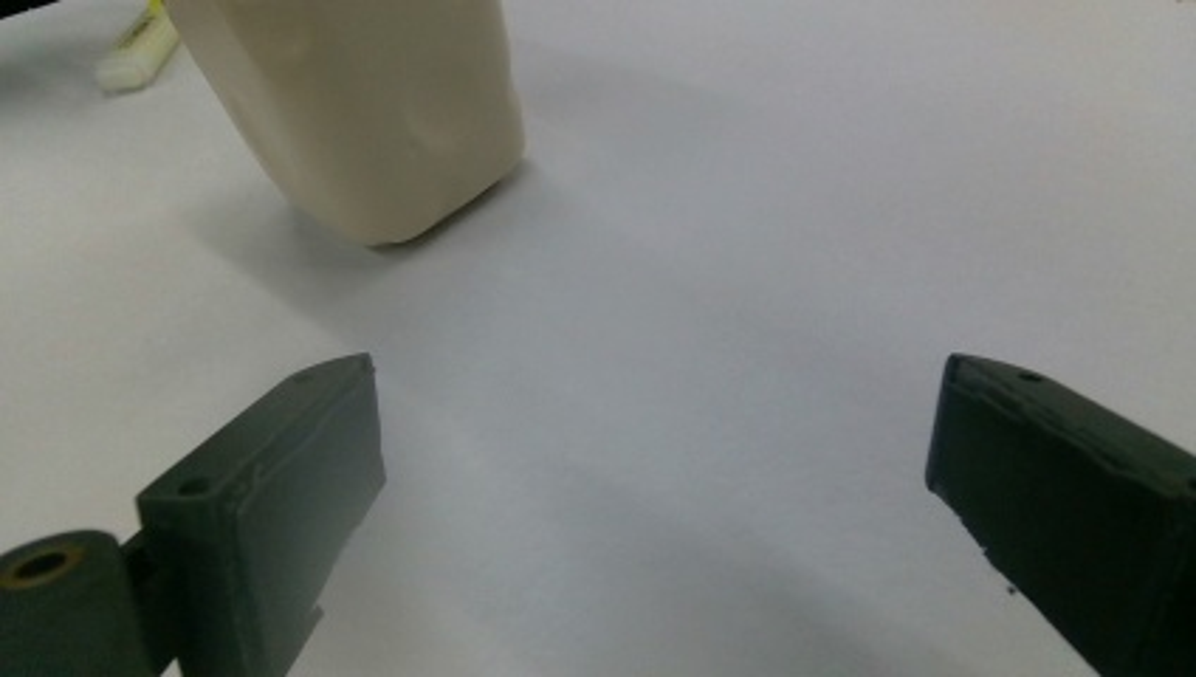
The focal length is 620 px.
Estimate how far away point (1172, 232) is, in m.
0.184
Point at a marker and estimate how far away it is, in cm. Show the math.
Position in the image: (133, 46)
Endpoints: (123, 37), (160, 67)
Size in pixels = sqrt((160 - 123)**2 + (67 - 37)**2) = 48 px
Real size ~ 2.4 cm
Distance from the camera = focal length * real size / size in pixels = 620 * 2.4 / 48 = 31.0 cm
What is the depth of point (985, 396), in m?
0.081
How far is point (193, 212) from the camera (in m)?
0.245
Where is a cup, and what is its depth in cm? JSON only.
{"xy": [368, 97], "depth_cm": 17.1}
